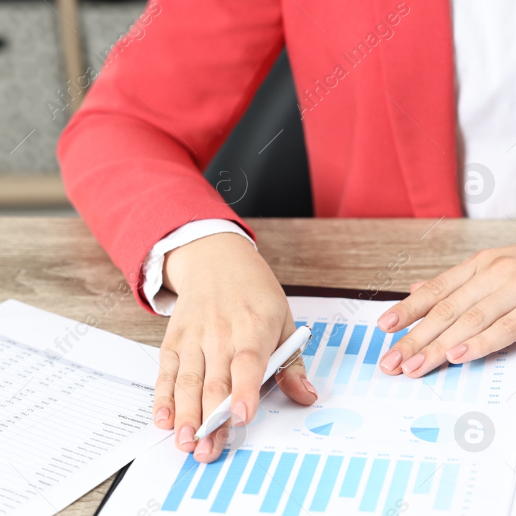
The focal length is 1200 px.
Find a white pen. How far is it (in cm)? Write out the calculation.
Location: (269, 371)
Edge pixels: (195, 440), (309, 330)
Span in the image = sqrt((309 - 195)**2 + (440 - 330)**2) = 158 px
Actual span ~ 9.6 cm
Distance = focal length * actual span / span in the image = 1200 * 9.6 / 158 = 72.9 cm
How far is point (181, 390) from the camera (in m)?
0.705
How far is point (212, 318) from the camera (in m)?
0.757
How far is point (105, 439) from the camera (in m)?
0.694
